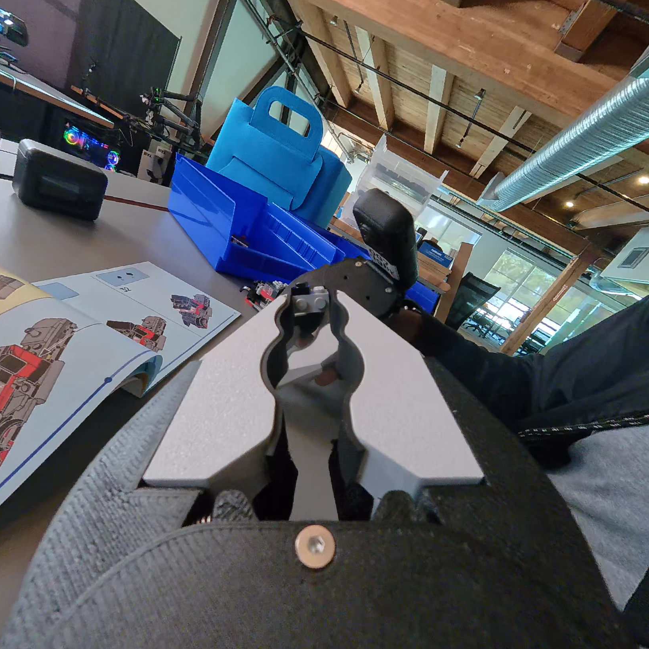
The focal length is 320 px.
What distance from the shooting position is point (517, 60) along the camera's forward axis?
321.5 centimetres

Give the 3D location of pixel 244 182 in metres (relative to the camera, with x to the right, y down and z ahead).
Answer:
(-0.203, -0.356, 0.810)

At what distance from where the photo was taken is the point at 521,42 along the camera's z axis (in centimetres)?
317.8

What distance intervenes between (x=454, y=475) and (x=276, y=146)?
85.5 cm

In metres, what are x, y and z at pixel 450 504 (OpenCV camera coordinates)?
(0.023, 0.034, 0.060)

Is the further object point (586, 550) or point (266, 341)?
point (266, 341)

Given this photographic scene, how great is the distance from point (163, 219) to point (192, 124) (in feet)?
11.16

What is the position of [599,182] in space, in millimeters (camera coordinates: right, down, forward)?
(3885, -2002, 4717)

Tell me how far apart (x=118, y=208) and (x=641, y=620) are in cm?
67.1

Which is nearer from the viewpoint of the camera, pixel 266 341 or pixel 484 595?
pixel 484 595

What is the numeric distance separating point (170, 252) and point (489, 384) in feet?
1.50

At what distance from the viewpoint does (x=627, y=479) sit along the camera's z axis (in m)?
0.23

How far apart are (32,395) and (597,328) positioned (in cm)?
52.2

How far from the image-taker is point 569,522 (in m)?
0.06

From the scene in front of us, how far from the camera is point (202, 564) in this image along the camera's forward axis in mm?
47

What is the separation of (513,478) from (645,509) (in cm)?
24.5

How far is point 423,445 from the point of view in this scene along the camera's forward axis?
70mm

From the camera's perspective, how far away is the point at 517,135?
489.7 centimetres

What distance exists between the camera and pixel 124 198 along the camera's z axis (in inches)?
21.21

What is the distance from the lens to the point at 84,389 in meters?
0.15
